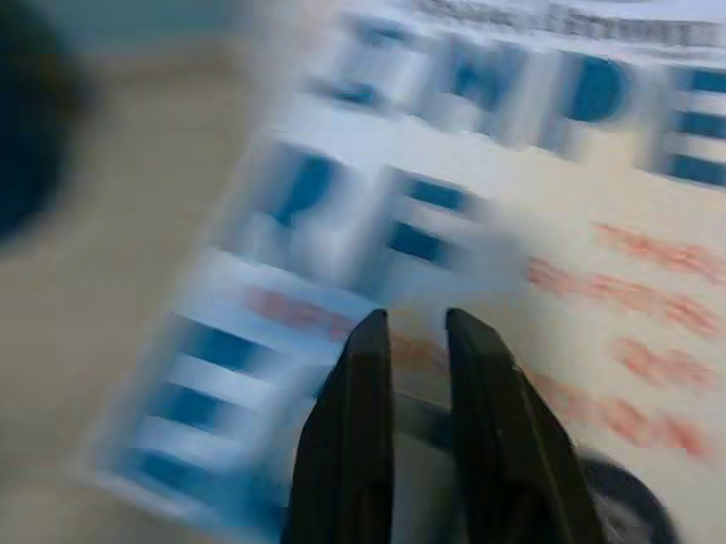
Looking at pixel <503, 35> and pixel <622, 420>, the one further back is pixel <503, 35>.
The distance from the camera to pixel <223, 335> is 107 millimeters.
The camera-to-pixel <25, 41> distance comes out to 722 millimeters.
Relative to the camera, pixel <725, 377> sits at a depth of 93 millimeters.
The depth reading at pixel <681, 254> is 101 millimeters.
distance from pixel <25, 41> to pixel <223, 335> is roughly 845 millimeters
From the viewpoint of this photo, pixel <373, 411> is 74 millimeters away.
